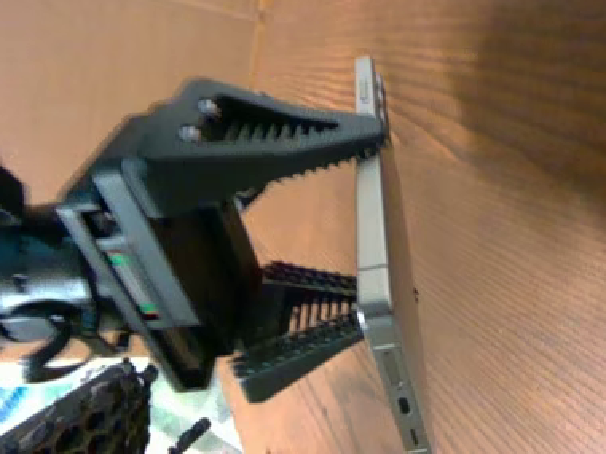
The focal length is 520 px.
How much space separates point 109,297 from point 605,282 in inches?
7.77

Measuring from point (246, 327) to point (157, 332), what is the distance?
0.151 feet

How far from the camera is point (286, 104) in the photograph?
188 mm

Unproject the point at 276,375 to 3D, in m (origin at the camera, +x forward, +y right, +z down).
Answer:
(0.213, -0.010, 0.059)

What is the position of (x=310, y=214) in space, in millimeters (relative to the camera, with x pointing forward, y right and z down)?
(551, 9, -14)

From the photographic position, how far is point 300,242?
0.570 m

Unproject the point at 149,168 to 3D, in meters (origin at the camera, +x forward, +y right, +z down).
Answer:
(0.154, -0.043, -0.017)

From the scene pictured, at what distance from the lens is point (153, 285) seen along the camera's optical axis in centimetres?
17.9

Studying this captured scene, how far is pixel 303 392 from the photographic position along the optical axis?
0.522 m

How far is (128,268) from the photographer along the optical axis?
0.176m

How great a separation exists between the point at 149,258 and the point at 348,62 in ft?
1.209

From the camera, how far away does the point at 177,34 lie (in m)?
0.796

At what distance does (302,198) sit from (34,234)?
0.388m

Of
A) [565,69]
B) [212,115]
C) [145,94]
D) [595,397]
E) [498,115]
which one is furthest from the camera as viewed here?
[145,94]

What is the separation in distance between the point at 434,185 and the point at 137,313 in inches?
8.45

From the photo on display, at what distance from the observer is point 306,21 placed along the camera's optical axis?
2.011ft

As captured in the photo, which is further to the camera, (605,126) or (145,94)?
(145,94)

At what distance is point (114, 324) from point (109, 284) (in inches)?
1.05

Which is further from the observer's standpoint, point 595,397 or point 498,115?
point 498,115

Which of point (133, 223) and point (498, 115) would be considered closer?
point (133, 223)

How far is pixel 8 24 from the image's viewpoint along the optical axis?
0.733m

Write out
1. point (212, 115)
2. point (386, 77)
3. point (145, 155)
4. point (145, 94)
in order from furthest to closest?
point (145, 94) → point (386, 77) → point (212, 115) → point (145, 155)

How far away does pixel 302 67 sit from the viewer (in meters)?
0.617
